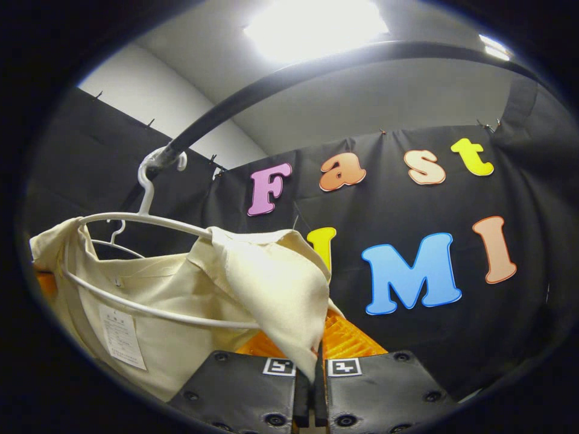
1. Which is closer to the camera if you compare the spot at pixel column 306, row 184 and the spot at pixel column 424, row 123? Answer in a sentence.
Checking the spot at pixel column 306, row 184 against the spot at pixel column 424, row 123, the one with less depth is the spot at pixel column 306, row 184.
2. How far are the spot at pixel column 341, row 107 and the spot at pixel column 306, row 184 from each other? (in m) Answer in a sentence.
The distance from the spot at pixel column 341, row 107 to the spot at pixel column 306, row 184 is 1.68 m.
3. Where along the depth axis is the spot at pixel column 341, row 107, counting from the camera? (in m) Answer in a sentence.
Measured from the camera, the spot at pixel column 341, row 107 is 1.88 m away.
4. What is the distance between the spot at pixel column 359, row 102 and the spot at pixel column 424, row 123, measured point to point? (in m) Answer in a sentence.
The Euclidean distance from the spot at pixel column 359, row 102 to the spot at pixel column 424, row 123 measures 0.91 m.
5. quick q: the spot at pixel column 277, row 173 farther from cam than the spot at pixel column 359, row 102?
No
